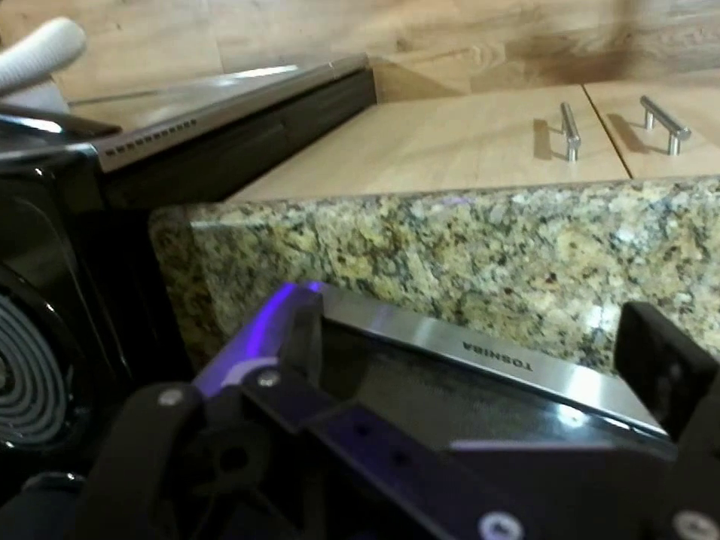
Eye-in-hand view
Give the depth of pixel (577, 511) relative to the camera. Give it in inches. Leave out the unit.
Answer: 3.2
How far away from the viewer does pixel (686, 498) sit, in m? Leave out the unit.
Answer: 0.074
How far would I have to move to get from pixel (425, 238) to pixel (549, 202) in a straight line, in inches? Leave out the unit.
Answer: 3.6
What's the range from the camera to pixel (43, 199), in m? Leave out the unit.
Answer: 0.417
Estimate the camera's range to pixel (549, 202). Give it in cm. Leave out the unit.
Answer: 38.3
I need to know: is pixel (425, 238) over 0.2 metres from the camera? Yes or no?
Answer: yes
